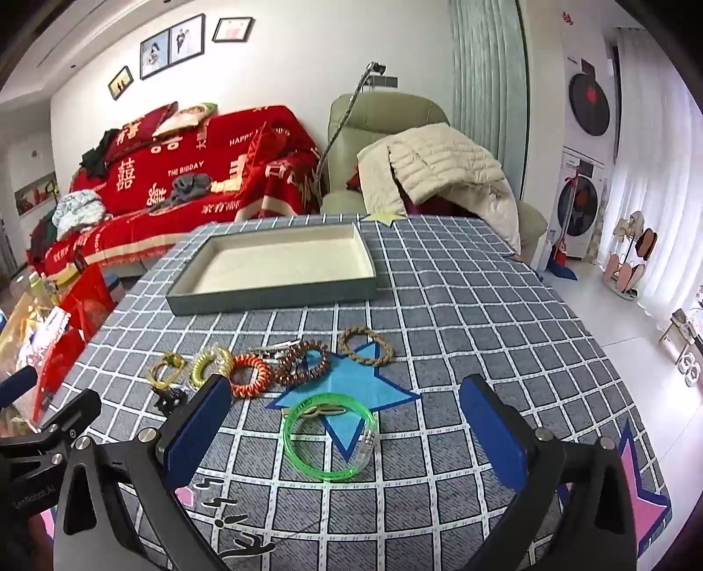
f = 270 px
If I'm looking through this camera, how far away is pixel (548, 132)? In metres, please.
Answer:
Around 0.924 m
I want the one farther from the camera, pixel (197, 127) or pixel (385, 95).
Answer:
Pixel (197, 127)
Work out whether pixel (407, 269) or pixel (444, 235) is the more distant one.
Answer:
Pixel (444, 235)
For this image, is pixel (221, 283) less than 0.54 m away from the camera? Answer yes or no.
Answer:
Yes
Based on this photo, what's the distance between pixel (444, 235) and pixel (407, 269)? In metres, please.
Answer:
Around 0.189 m
